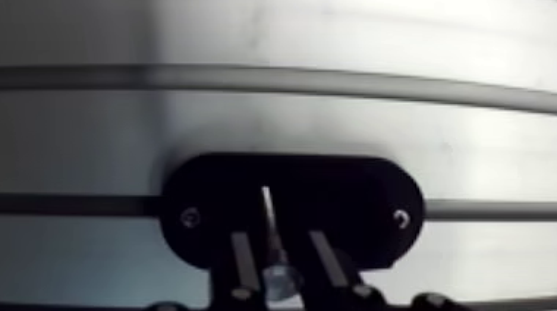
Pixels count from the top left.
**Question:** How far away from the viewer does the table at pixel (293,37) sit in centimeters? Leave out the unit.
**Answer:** 20.3

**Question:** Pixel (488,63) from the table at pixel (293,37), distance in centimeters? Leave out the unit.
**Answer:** 8.3

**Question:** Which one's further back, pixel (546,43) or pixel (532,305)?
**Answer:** pixel (532,305)

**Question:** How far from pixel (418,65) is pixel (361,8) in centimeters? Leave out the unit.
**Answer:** 3.2

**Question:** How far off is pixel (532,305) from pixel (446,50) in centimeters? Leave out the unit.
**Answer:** 14.3

